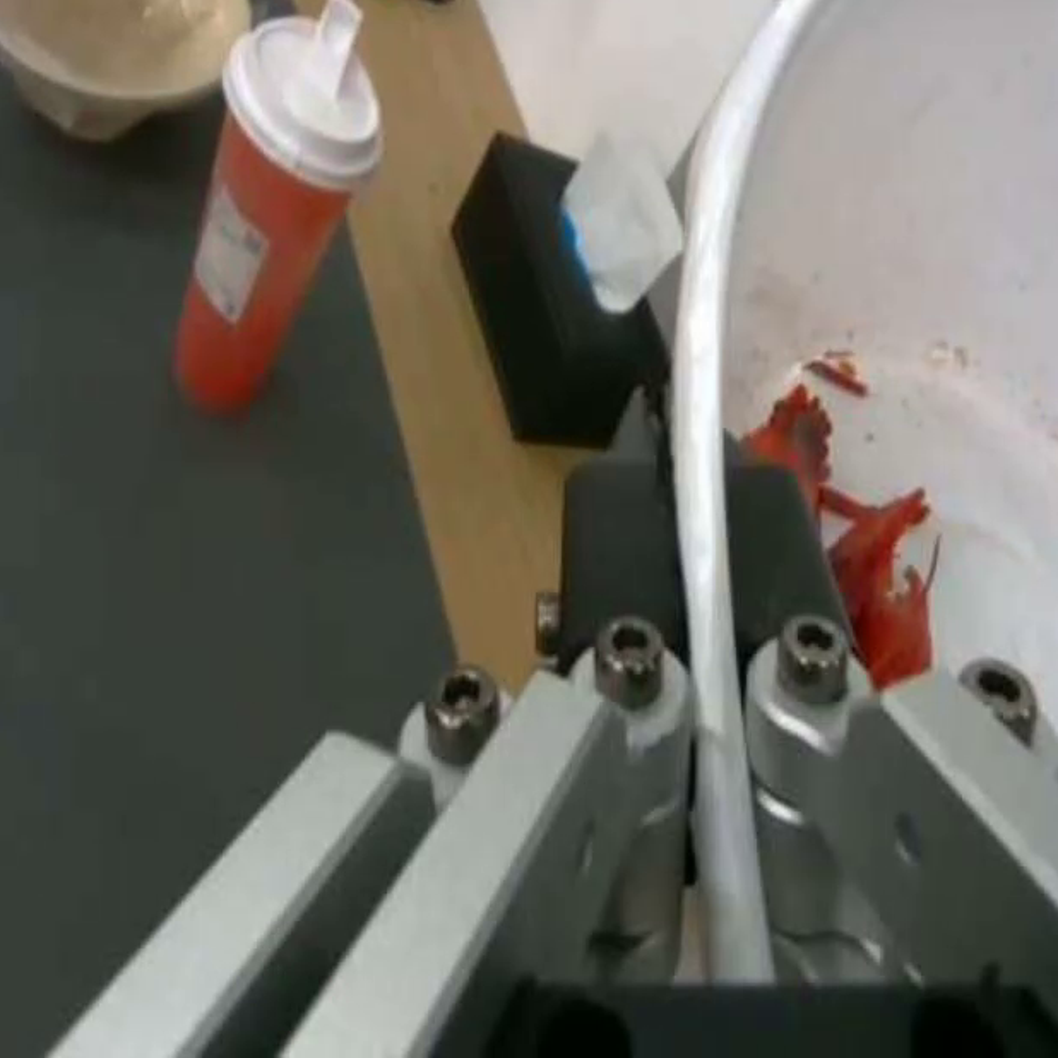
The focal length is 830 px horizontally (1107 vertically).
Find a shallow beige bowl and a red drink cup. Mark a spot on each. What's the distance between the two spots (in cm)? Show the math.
Shallow beige bowl: at (110, 7), depth ≈ 64.2 cm
Red drink cup: at (298, 148), depth ≈ 44.3 cm
Difference across the image ≈ 25.7 cm
Depth difference = 64.2 - 44.3 = 19.9 cm
Distance = √(difference across the image² + depth difference²) = √(25.7² + 19.9²) = 32.5 cm
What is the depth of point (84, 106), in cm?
54.5
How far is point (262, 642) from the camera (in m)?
0.501
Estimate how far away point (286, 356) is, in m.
0.613
